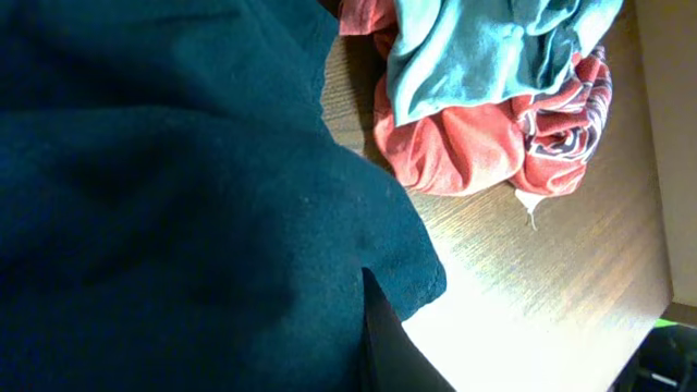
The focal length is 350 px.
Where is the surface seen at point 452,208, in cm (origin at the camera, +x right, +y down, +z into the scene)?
(8.1, 1.0, 26.8)

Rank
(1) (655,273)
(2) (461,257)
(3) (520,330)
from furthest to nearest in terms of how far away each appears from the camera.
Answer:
1. (1) (655,273)
2. (3) (520,330)
3. (2) (461,257)

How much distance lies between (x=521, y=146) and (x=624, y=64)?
0.261 meters

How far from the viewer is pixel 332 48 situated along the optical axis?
8.44 inches

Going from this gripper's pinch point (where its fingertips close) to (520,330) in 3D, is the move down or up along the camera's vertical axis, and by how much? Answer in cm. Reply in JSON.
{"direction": "down", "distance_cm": 8.7}

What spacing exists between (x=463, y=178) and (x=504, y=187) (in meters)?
0.084

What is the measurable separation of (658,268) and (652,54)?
27.1 cm

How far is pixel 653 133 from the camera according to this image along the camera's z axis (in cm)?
43.2

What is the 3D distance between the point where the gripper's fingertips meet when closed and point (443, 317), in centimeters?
19.6

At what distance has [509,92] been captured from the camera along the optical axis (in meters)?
0.207

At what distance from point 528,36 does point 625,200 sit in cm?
32.4

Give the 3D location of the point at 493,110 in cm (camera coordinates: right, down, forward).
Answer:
(9.7, -5.5, 23.0)

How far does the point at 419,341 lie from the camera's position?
255mm

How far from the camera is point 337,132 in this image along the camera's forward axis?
0.217 metres

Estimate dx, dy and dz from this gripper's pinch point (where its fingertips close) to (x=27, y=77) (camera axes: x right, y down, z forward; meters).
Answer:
(-0.117, -0.078, 0.034)

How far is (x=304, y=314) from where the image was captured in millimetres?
66

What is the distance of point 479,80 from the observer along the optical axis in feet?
0.669

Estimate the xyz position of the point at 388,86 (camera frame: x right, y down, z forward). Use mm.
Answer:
(26, -65, 213)

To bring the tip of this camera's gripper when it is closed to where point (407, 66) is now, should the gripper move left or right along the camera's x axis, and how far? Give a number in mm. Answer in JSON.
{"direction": "right", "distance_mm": 36}

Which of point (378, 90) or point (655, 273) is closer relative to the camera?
point (378, 90)

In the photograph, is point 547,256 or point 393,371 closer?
point 393,371

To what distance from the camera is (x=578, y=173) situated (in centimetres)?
28.2

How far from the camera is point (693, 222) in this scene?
439 mm

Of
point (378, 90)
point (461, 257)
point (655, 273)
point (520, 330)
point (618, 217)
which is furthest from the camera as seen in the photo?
point (655, 273)

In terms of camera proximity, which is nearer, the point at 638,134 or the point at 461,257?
the point at 461,257

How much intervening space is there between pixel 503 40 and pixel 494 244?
0.543 ft

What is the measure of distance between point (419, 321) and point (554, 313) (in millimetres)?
175
